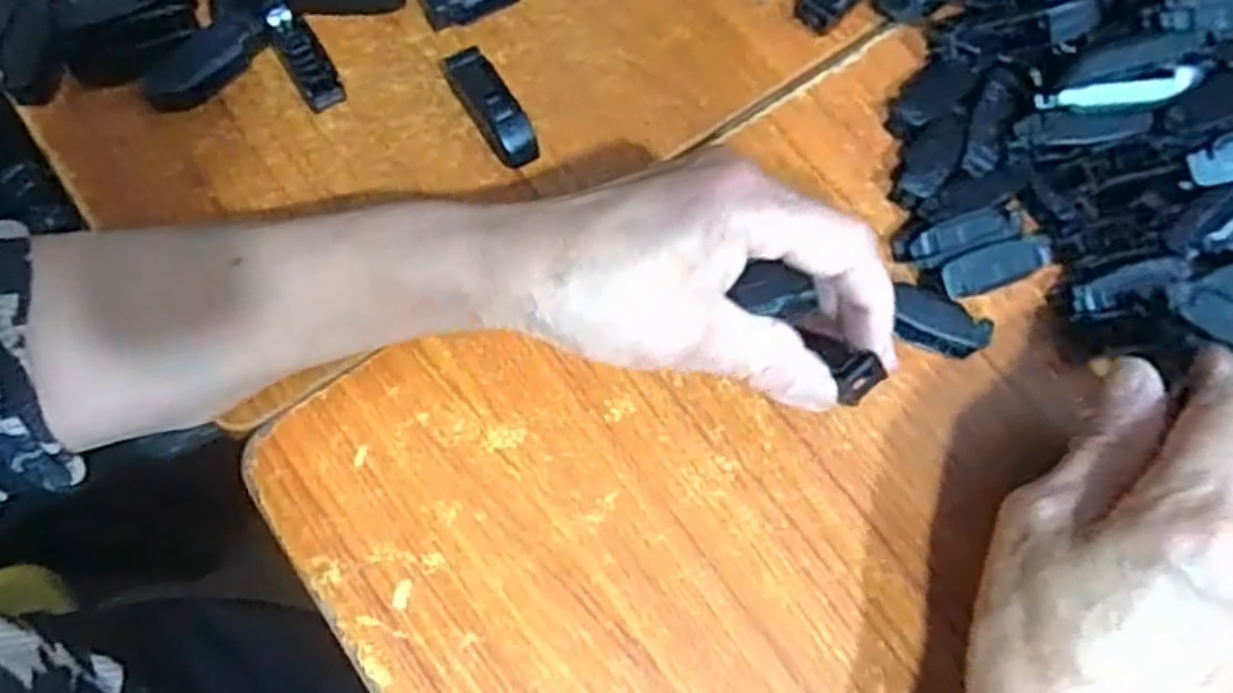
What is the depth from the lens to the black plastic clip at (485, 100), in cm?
38.0
